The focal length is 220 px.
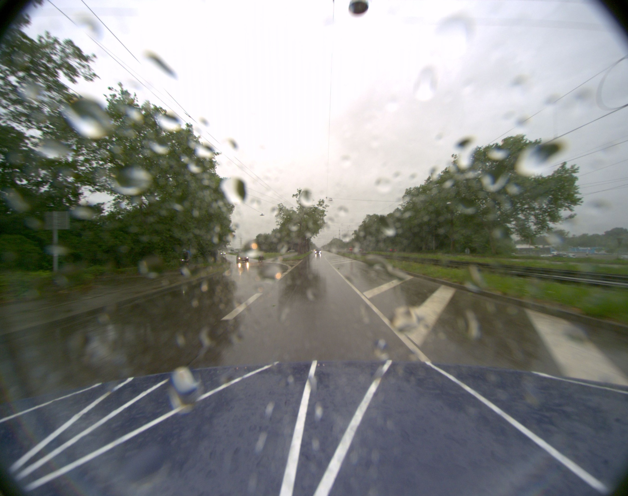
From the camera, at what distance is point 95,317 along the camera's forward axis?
5.97 metres

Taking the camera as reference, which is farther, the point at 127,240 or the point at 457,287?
the point at 127,240

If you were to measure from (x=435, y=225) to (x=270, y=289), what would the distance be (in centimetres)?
5613

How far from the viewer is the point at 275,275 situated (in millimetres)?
14649

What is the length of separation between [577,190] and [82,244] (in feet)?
165

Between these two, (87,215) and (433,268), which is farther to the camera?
(87,215)

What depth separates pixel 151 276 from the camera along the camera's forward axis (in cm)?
1625

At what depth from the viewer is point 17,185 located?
15.1 m

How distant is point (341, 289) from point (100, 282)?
1485cm

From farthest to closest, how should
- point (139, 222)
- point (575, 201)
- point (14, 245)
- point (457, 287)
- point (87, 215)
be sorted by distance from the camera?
point (575, 201)
point (87, 215)
point (139, 222)
point (14, 245)
point (457, 287)

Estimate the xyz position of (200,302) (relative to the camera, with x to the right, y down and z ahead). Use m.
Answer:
(-3.85, 1.74, 7.38)

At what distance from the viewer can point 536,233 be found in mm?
37401

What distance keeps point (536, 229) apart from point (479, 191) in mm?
14771

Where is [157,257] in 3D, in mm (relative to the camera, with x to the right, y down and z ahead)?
(-14502, 613, 20271)

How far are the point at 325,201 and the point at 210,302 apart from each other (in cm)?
3491

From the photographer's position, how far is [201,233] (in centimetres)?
2671

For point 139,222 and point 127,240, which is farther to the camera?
point 139,222

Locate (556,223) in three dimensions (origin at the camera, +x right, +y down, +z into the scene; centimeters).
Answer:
(3559, -397, 3255)

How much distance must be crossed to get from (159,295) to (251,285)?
364 centimetres

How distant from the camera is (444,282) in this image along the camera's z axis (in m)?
8.77

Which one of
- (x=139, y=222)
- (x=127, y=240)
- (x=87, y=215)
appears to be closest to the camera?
(x=127, y=240)

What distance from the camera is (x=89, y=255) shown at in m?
16.2

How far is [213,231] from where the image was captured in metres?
33.5
